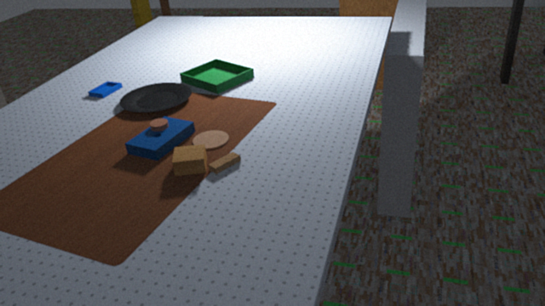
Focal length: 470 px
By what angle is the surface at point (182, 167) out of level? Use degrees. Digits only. 90
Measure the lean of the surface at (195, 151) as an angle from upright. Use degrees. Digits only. 90
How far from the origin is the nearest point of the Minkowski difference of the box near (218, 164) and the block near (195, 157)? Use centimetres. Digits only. 0.6
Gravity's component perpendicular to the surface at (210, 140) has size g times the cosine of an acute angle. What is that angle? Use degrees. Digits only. 0
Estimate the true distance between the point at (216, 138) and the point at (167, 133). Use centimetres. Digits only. 11.7
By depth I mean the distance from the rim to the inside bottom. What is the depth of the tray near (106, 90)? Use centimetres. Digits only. 0.8
